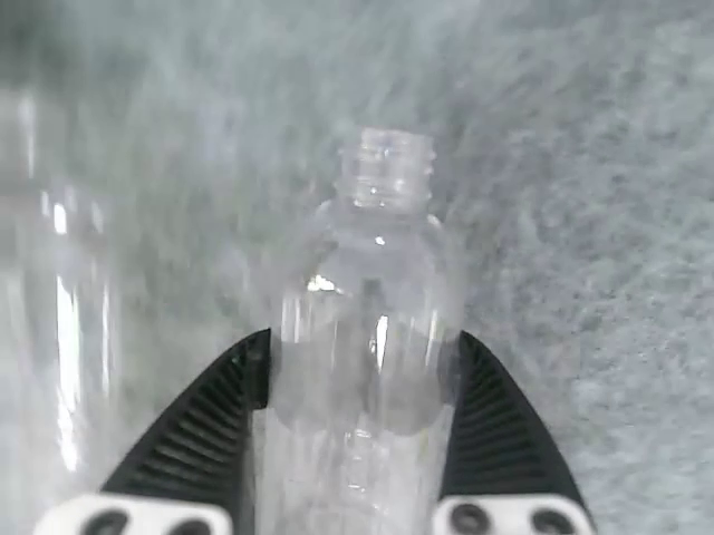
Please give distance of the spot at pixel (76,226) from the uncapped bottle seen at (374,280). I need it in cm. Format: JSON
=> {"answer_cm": 7.6}
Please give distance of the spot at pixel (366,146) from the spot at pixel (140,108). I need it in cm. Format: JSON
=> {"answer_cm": 5.3}
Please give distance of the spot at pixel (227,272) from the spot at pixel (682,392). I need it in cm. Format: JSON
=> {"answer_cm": 13.3}
